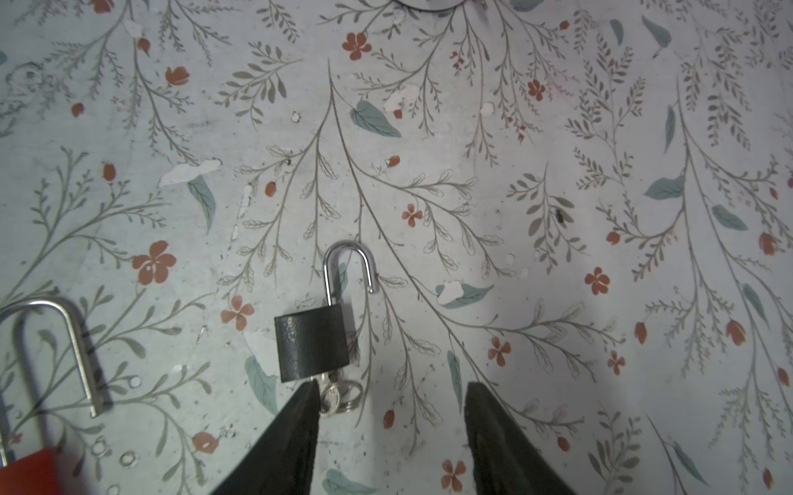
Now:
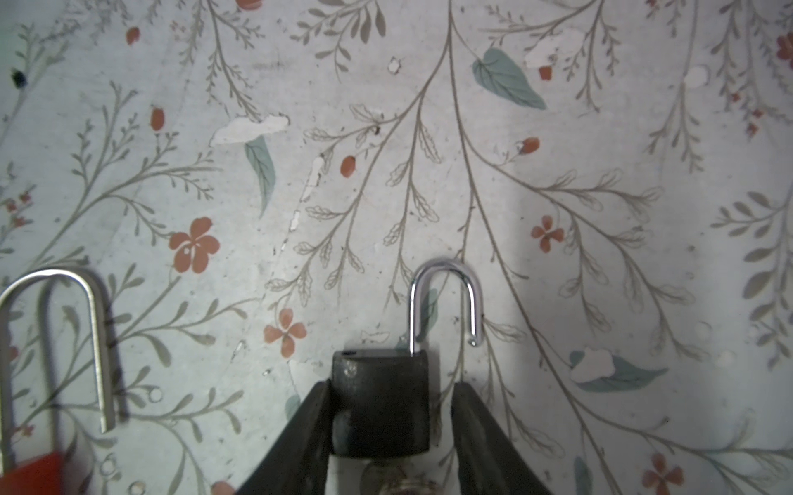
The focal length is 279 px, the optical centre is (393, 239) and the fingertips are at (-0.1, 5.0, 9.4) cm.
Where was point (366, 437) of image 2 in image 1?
[304, 363]
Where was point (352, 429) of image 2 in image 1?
[296, 360]
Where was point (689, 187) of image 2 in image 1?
[491, 175]
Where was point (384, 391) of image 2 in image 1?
[312, 331]
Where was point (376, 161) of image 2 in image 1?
[291, 183]
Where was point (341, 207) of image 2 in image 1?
[269, 218]
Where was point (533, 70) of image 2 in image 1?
[390, 113]
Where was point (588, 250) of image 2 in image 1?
[438, 221]
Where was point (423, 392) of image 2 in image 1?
[340, 328]
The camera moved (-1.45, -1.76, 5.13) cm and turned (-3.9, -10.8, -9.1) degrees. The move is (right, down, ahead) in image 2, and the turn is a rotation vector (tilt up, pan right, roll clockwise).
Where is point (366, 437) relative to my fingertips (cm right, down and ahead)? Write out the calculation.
In image 1: (304, 363)
Lens distortion: small
With the camera's turn undone = (304, 363) rotated by (3.9, 10.8, 9.1) degrees = (345, 326)
Shift in y = 326 − 437 = -111 px
Pixels from centre = 326 − 239 = 87 px
Depth = (focal length × move down − pixels from centre × move ahead) ÷ shift = (279 × (-1.76) − 87 × 5.13) ÷ (-111) = (-491.04 − 446.31) ÷ (-111) = -937.35 ÷ (-111) = 8.4 cm
Right of the camera ≈ -0.8 cm
Down from the camera ≈ 5.7 cm
From the fingertips = (right, down, depth) − fingertips = (-0.8, 5.7, 8.4) − (-0.1, 5.0, 9.4) = (-0.7, 0.7, -1.0) cm
Between the fingers? yes
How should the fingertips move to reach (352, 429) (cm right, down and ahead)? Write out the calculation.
In image 1: (296, 360)
Lens distortion: small
With the camera's turn undone = (296, 360) rotated by (3.9, 10.8, 9.1) degrees = (338, 321)
Shift in y = 321 − 429 = -108 px
Pixels from centre = 321 − 239 = 82 px
Depth = (focal length × move down − pixels from centre × move ahead) ÷ shift = (279 × (-1.76) − 82 × 5.13) ÷ (-108) = (-491.04 − 420.66) ÷ (-108) = -911.7 ÷ (-108) = 8.4 cm
Right of the camera ≈ -1.2 cm
Down from the camera ≈ 5.4 cm
From the fingertips = (right, down, depth) − fingertips = (-1.2, 5.4, 8.4) − (-0.1, 5.0, 9.4) = (-1.1, 0.4, -1.0) cm
Between the fingers? yes
